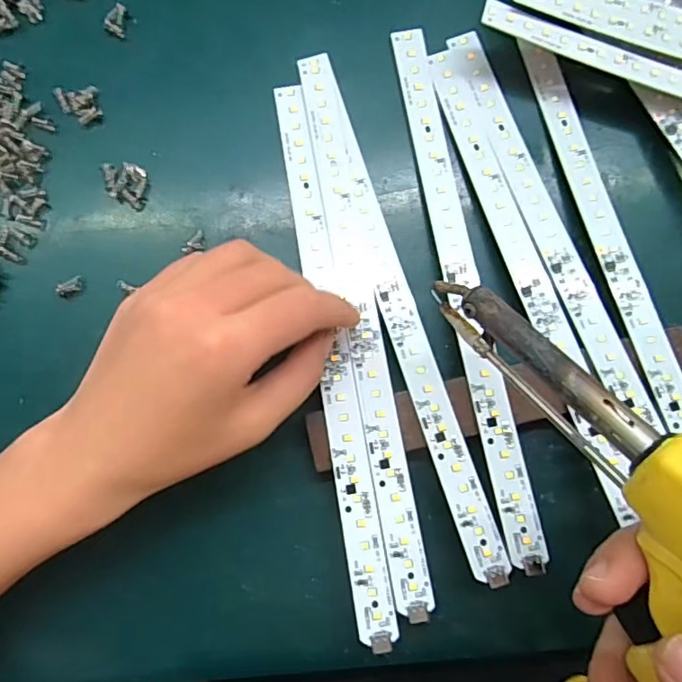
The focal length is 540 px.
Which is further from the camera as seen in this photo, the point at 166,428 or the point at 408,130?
the point at 408,130

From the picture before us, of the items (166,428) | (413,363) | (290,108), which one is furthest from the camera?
(290,108)

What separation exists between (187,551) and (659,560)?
21.0cm

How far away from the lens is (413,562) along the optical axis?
0.817ft

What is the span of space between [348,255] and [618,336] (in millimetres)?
143

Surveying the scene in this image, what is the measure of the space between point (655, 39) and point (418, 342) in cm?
20.3

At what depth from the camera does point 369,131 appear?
0.971 feet

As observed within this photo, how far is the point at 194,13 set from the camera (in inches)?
12.03

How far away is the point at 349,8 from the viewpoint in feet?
0.998

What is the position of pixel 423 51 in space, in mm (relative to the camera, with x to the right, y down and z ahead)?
(46, -161, 300)

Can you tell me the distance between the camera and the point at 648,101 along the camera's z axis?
0.958 ft

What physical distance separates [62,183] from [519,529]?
0.295 m

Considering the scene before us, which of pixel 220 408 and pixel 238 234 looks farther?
pixel 238 234

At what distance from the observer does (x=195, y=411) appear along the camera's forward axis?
196 millimetres

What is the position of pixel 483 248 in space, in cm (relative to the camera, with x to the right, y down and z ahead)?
(7.5, -4.9, 28.5)

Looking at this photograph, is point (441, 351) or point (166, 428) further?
point (441, 351)

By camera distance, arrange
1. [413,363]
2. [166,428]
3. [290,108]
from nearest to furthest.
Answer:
[166,428] < [413,363] < [290,108]

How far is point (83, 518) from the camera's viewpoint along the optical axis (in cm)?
20.5

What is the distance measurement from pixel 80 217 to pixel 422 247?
0.607ft

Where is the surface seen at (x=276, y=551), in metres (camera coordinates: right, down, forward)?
(-0.033, 0.107, 0.274)

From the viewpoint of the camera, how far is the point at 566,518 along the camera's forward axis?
275 mm

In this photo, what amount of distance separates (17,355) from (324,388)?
6.55 inches

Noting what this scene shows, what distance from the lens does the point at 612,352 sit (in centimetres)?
27.0
